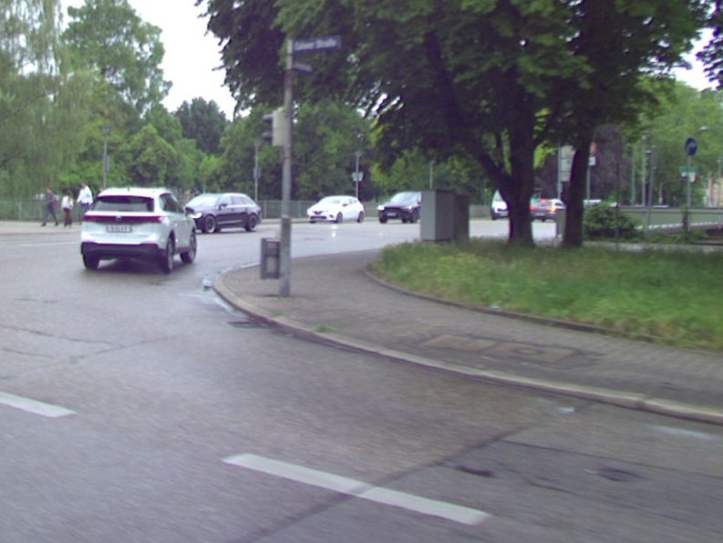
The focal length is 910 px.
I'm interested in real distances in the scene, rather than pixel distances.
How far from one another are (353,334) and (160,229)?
7.12 m

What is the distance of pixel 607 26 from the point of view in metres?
20.1

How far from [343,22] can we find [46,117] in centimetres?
4241

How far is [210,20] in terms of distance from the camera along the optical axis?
20.7m

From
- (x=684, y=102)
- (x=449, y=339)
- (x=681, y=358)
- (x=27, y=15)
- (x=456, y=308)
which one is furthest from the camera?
(x=27, y=15)

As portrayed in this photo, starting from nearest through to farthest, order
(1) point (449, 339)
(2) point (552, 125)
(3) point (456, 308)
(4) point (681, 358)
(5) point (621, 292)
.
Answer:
(4) point (681, 358), (1) point (449, 339), (5) point (621, 292), (3) point (456, 308), (2) point (552, 125)

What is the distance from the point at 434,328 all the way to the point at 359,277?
21.2 ft

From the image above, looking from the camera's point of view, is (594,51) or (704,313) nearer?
(704,313)

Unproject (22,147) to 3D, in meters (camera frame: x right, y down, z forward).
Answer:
(-18.81, -6.58, 48.18)

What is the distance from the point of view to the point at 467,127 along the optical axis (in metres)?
21.2

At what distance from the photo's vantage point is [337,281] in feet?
55.5

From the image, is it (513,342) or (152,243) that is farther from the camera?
(152,243)

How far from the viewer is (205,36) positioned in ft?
69.5

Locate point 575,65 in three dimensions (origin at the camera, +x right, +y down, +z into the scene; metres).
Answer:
(3.35, -3.22, 15.29)

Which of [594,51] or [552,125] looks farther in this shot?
[552,125]

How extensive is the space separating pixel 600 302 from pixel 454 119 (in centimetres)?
1004

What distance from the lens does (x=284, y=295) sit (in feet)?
49.0

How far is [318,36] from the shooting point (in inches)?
629

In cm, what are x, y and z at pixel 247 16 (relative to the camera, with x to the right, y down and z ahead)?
(-258, -570, 2059)

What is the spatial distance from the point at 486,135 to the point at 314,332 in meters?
9.72

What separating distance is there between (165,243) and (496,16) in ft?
23.6

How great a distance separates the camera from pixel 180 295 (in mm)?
14799

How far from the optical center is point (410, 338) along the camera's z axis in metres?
10.9
